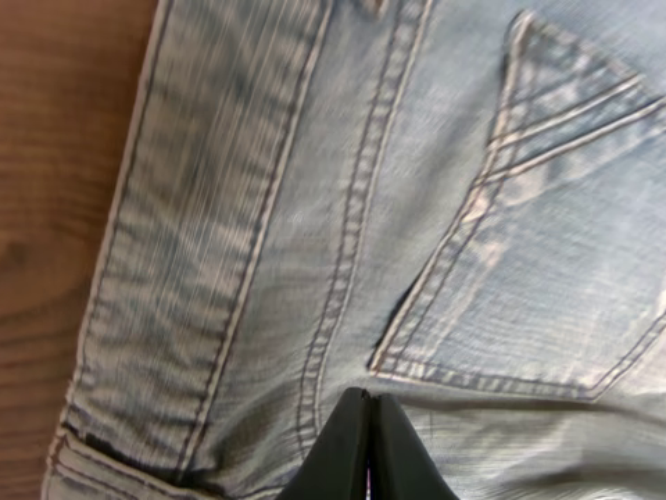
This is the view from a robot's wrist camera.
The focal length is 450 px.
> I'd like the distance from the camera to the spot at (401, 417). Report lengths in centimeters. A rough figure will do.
Roughly 8cm
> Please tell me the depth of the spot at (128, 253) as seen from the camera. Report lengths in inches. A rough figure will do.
Roughly 6in
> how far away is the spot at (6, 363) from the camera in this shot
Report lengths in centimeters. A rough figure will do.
Roughly 16cm
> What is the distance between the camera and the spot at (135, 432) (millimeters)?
Roughly 173mm
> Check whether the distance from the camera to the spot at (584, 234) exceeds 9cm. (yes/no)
Yes
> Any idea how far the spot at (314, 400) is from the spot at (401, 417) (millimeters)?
Roughly 107mm
